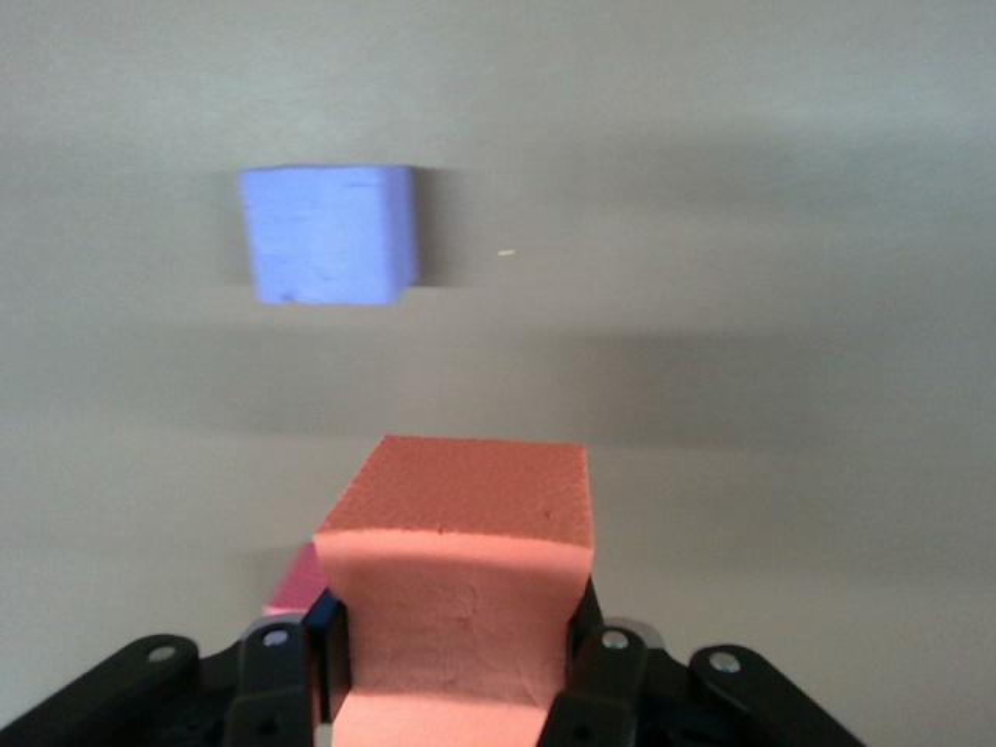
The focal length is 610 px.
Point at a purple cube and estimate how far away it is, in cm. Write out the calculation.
Pixel: (330, 235)
Edges: (327, 167), (330, 304)
Size in pixels = √((330 - 327)² + (304 - 167)²) = 137 px
Actual size ≈ 5.8 cm
Depth = focal length × actual size / size in pixels = 610 × 5.8 / 137 = 25.8 cm
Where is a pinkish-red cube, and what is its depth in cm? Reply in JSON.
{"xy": [298, 589], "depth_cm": 35.3}
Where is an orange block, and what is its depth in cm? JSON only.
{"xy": [461, 567], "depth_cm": 12.9}
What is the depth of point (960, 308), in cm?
31.0
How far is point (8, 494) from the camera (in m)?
0.39
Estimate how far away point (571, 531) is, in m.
0.13
